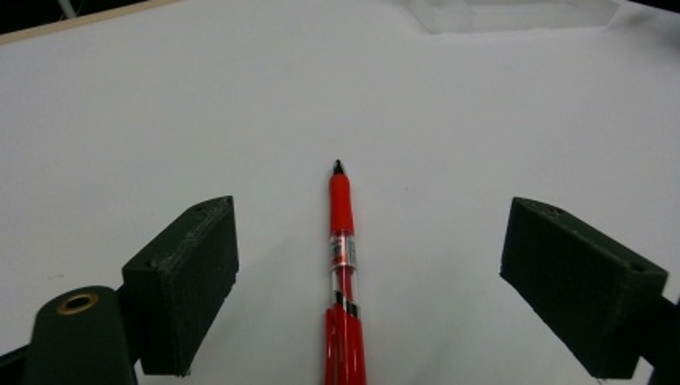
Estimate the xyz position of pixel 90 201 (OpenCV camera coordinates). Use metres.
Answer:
(-0.140, 0.005, 0.193)

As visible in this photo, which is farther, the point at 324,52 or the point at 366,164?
the point at 324,52

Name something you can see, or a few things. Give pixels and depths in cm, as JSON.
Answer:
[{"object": "red pen", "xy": [344, 271], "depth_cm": 16.0}]

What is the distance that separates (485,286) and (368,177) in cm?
8.8

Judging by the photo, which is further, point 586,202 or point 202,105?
point 202,105

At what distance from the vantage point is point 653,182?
0.709 ft

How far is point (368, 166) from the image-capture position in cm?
21.8

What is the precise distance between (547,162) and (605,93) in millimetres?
119

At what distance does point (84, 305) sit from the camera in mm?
61

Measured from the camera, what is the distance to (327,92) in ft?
0.896

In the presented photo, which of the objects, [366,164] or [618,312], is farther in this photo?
[366,164]

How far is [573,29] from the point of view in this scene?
369 millimetres

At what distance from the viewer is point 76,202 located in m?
0.192

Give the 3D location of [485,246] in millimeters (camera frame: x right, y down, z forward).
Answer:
(75, 28, 181)

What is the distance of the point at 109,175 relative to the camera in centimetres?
20.7

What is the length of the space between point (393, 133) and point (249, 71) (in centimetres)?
13.8

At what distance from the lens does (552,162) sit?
225mm

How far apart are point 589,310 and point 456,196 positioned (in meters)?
0.134
